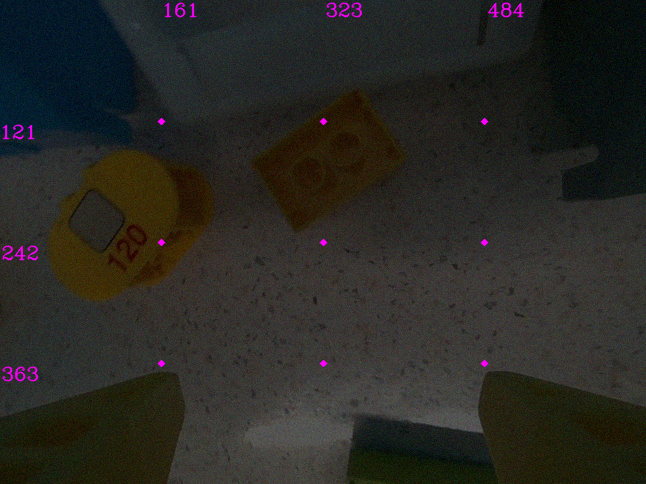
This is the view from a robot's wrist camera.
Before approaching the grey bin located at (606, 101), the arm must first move seven centimetres to the right and six centimetres up.
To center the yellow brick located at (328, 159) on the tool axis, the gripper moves zero centimetres to the left and four centimetres up.
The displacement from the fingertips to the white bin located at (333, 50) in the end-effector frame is zero centimetres to the right, seven centimetres up and seven centimetres forward.
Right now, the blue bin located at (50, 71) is twelve centimetres from the gripper tips.
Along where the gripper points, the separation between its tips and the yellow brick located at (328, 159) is eight centimetres.
